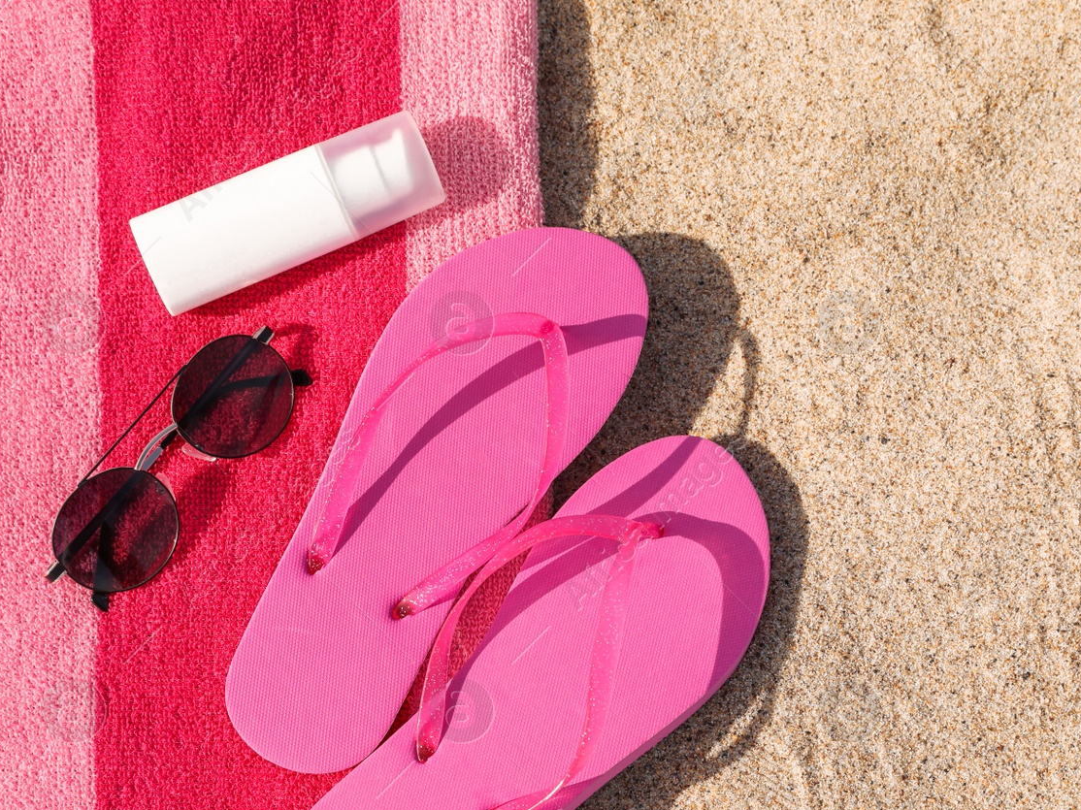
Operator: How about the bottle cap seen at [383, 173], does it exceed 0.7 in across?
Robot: Yes
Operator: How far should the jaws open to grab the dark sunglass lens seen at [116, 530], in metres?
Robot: 0.052
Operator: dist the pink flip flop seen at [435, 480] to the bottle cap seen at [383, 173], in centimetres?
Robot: 12.6
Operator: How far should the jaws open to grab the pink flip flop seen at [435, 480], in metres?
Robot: 0.085
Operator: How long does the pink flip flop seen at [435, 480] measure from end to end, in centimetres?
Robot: 25.7
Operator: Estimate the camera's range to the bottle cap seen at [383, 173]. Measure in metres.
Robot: 0.442
